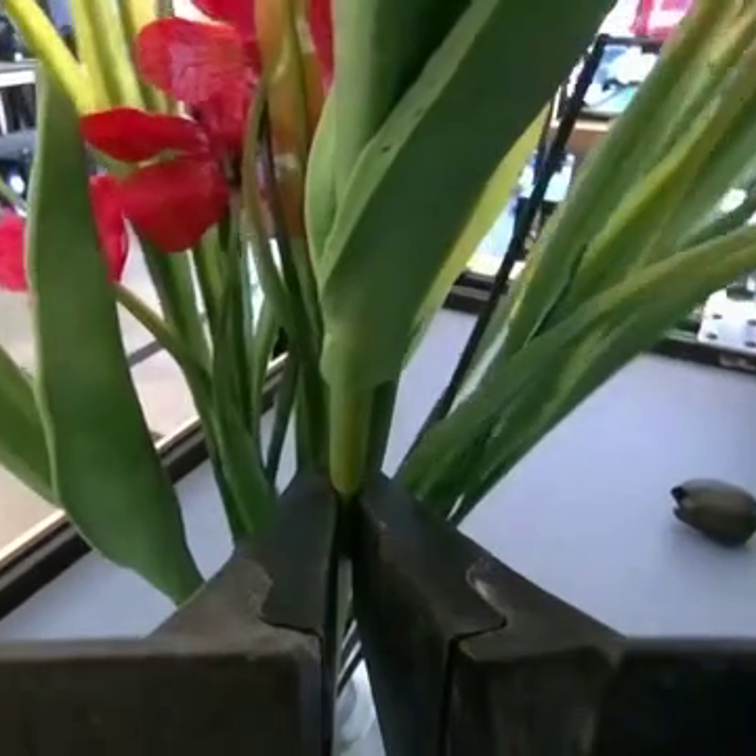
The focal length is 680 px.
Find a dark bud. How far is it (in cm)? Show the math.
Pixel: (719, 507)
Edge pixels: (702, 533), (726, 484)
Apparent span = √((726 − 702)² + (533 − 484)²) = 55 px
Actual span ≈ 3.2 cm
Distance = focal length × actual span ÷ apparent span = 680 × 3.2 ÷ 55 = 39.6 cm
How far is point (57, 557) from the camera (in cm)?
38.9
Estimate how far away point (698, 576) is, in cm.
38.2
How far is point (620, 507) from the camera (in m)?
0.44
